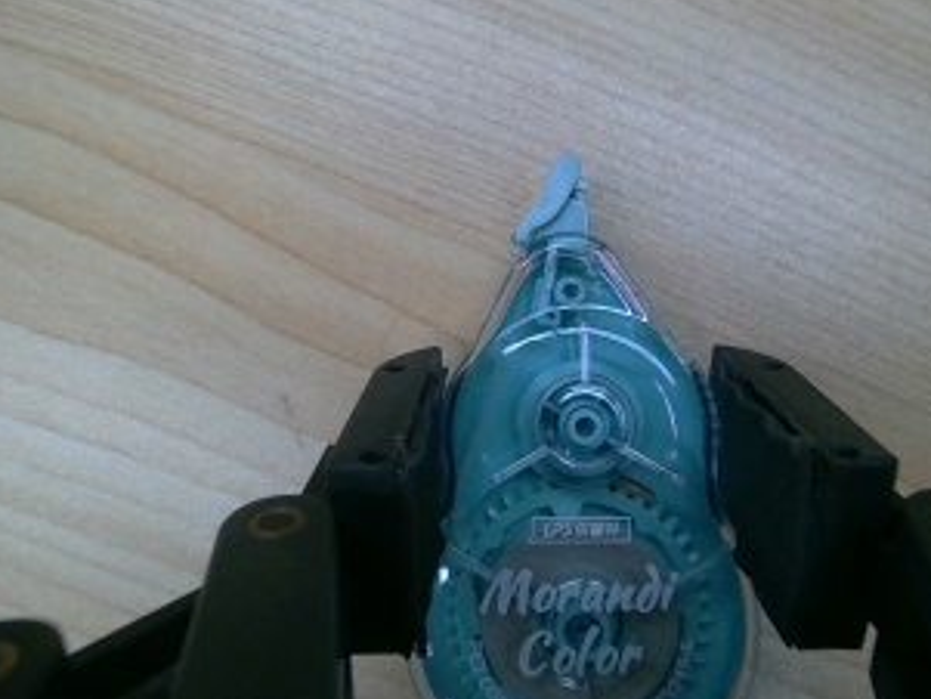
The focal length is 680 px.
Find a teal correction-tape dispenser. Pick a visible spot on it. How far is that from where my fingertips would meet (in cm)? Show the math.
Where the fingertips would meet: pixel (571, 388), depth ≈ 11.2 cm
Teal correction-tape dispenser: pixel (576, 502), depth ≈ 7.9 cm
Forward = object depth - fingertip depth = 7.9 - 11.2 = -3.3 cm
Right of the fingertips ≈ -0.2 cm
Down from the fingertips ≈ 1.1 cm
Straight-line distance = √(forward² + right² + down²) = √((-3.3)² + (-0.2)² + 1.1²) = 3.5 cm
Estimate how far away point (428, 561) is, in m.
0.08
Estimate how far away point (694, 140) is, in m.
0.12
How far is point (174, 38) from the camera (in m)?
0.12
